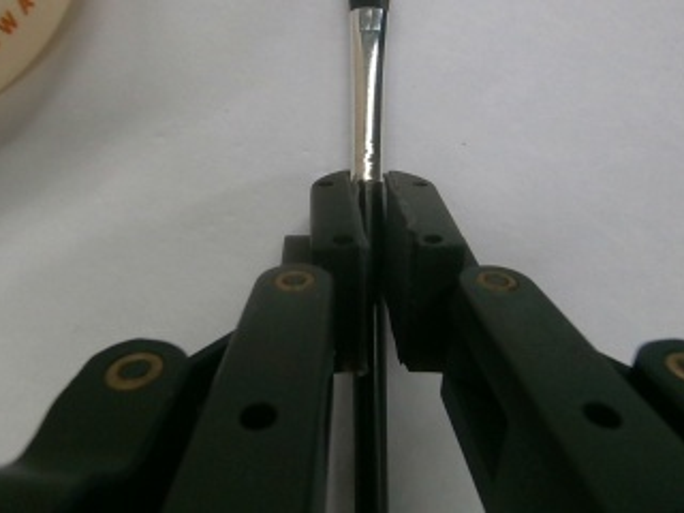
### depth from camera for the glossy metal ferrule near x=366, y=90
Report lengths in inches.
4.4 inches

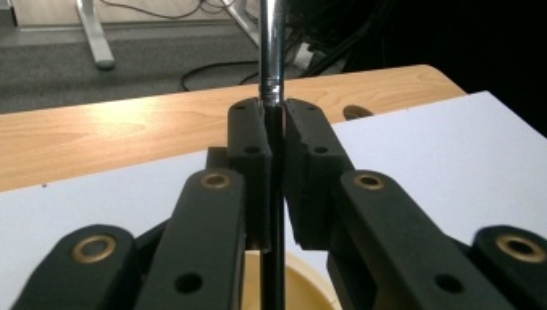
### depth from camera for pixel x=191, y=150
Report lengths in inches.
12.8 inches

